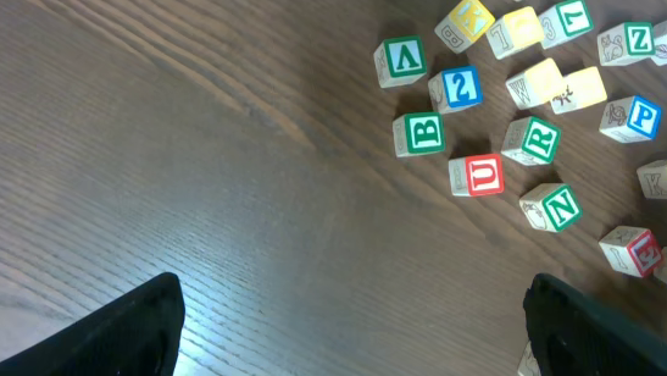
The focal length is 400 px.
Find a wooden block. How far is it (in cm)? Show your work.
Pixel: (629, 243)
Endpoints: (610, 263), (653, 239)
Span in the image = sqrt((653 - 610)**2 + (263 - 239)**2) = 49 px
Actual span ~ 4.0 cm
Depth = focal length * actual span / span in the image = 400 * 4.0 / 49 = 32.7 cm
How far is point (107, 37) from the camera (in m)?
0.289
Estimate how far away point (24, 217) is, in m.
0.270
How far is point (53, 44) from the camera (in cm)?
28.2
